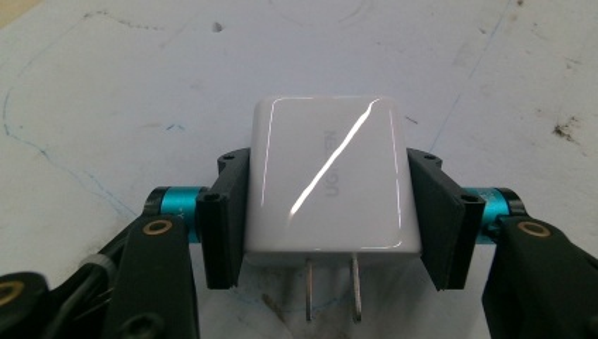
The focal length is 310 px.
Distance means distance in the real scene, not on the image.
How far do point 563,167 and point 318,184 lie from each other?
9.8cm

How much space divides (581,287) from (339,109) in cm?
6.7

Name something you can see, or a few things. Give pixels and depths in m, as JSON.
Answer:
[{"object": "white charger", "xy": [332, 184], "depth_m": 0.084}]

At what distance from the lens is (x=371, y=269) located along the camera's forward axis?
0.093 meters

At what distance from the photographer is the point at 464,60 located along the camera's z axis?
0.136 meters

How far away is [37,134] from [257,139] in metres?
0.101

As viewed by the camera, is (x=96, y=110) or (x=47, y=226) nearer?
(x=47, y=226)

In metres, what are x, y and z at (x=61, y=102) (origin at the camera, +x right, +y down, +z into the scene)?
(-0.103, -0.029, 0.132)

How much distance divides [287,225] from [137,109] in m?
0.091

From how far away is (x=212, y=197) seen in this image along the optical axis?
0.233 ft

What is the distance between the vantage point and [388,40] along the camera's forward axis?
5.58 inches

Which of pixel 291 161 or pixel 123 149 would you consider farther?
pixel 123 149

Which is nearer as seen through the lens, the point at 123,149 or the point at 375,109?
the point at 375,109

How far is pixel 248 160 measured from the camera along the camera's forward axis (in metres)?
0.093

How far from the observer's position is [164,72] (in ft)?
0.450

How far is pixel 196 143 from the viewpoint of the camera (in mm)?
121

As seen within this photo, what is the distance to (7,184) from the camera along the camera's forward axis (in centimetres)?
11.6

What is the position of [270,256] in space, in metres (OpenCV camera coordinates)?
(-0.008, 0.022, 0.079)
